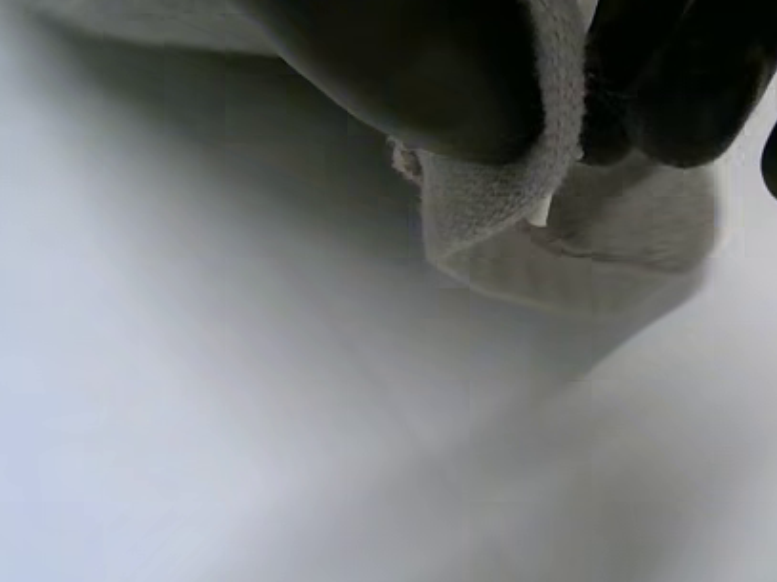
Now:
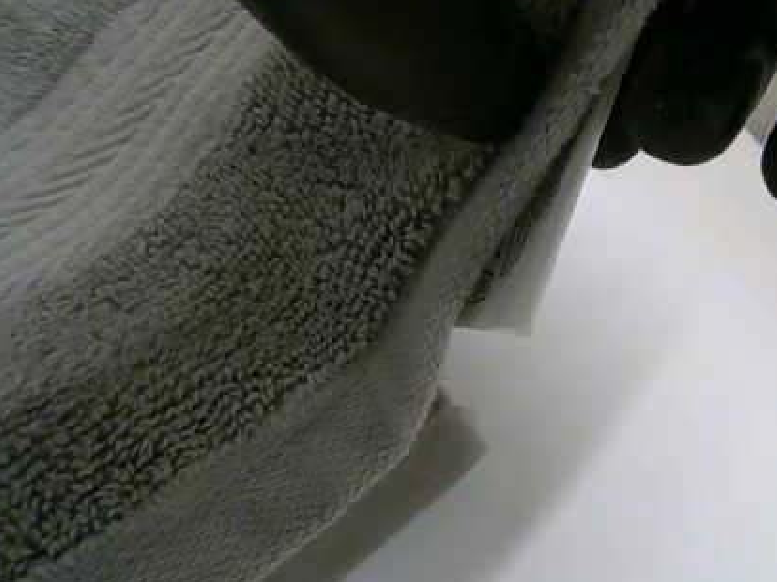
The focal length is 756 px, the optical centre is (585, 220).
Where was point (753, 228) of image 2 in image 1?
out of view
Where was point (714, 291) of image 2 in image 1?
out of view
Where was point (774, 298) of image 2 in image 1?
out of view
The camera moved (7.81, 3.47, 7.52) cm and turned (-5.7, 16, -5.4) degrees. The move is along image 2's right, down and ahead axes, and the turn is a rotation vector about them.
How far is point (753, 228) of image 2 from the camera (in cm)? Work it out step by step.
Same point in image 1: out of view, so can't triangulate
Depth ≈ 49.2 cm
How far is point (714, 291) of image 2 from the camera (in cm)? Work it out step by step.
Same point in image 1: out of view, so can't triangulate
Depth ≈ 43.5 cm
